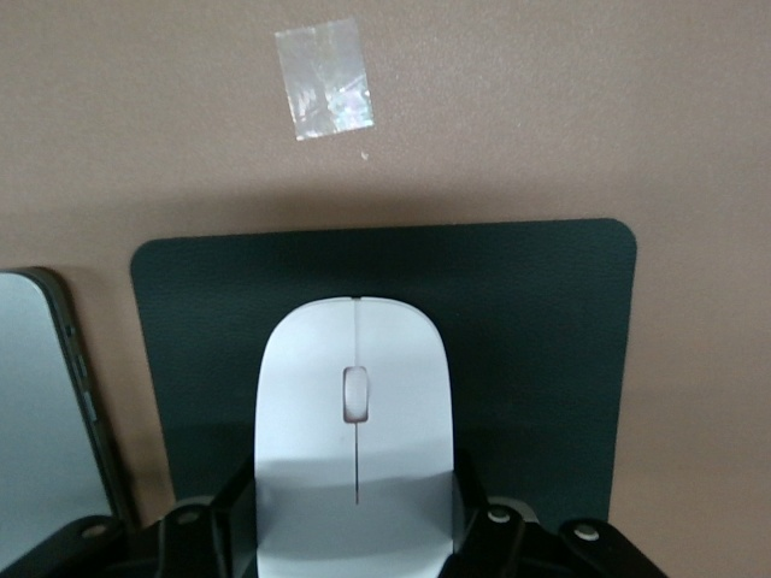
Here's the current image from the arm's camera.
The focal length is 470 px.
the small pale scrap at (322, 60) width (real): 2.3 cm
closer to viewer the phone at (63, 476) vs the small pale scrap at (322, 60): the small pale scrap
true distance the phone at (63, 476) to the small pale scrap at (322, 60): 15.9 cm
